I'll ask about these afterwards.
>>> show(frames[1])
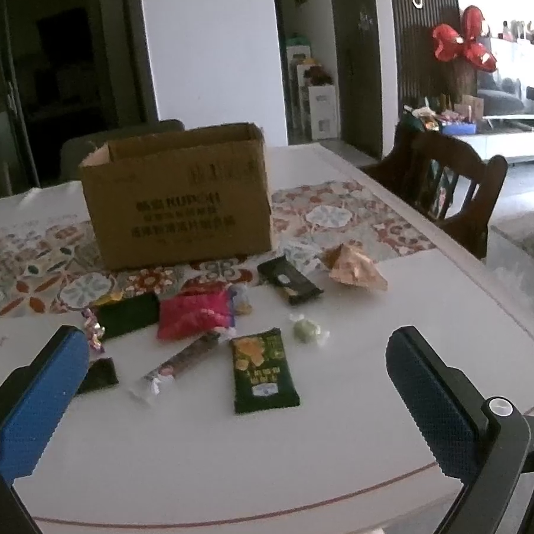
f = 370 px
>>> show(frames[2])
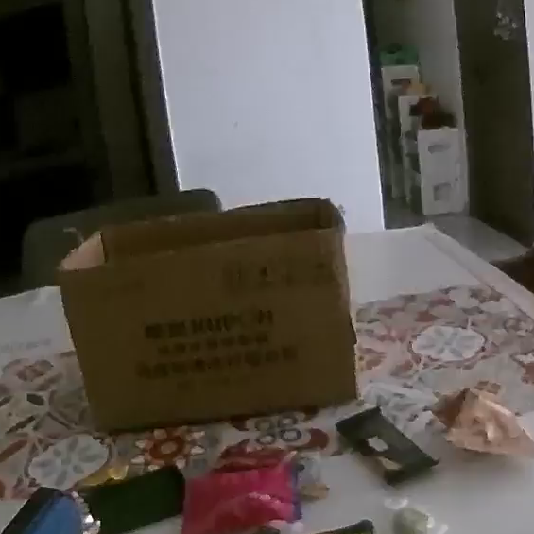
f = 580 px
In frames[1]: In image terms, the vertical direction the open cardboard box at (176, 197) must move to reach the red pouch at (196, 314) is down.
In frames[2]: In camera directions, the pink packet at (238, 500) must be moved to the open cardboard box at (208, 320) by 4 centimeters left, 11 centimeters up and 9 centimeters forward.
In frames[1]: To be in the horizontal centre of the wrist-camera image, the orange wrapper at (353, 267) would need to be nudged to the left.
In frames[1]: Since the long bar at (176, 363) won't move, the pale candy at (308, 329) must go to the left in the image to meet it.
